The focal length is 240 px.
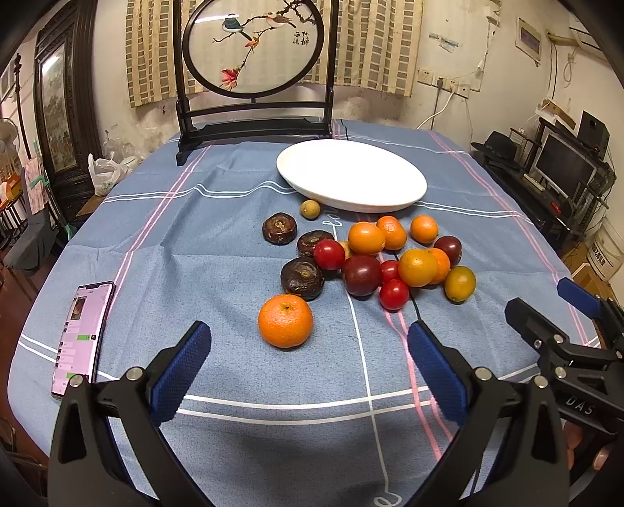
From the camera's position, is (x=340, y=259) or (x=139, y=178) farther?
(x=139, y=178)

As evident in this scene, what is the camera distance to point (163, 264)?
0.786 feet

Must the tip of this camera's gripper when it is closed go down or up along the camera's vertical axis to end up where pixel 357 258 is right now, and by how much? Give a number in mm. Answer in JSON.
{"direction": "up", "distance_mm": 33}

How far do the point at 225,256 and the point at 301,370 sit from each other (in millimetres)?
155

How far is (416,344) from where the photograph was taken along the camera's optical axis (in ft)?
0.319

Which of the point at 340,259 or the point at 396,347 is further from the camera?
the point at 340,259

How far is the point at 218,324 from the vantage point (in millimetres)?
206

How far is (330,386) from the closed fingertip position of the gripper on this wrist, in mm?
82

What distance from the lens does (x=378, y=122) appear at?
3.598ft

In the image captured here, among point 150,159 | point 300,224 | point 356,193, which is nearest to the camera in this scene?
point 300,224

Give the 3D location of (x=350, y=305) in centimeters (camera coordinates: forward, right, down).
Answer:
(22.3, 3.9, 4.7)

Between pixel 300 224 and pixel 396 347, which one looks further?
pixel 300 224

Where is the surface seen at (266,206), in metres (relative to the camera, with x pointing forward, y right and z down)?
(0.330, -0.059, -0.071)

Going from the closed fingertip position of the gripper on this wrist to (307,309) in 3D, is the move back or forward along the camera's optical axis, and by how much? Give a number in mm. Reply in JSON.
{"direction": "forward", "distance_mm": 61}

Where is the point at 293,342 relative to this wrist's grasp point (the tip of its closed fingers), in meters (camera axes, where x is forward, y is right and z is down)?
(0.051, -0.012, 0.033)

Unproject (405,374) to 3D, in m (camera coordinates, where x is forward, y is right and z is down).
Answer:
(0.175, 0.083, 0.100)

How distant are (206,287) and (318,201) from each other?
0.181 metres

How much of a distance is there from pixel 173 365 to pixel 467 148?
1.615 metres

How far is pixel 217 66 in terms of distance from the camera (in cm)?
36.4

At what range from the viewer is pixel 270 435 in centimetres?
14.1

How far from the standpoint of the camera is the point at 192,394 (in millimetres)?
156

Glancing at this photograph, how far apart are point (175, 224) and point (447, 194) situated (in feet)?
1.563

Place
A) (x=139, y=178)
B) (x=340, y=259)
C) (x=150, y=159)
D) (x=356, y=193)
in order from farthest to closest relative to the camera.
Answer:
(x=150, y=159), (x=139, y=178), (x=356, y=193), (x=340, y=259)

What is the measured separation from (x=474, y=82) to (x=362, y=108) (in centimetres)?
72.4

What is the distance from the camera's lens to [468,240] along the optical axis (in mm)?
309

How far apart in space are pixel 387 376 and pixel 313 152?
0.411 metres

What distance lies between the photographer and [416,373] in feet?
0.575
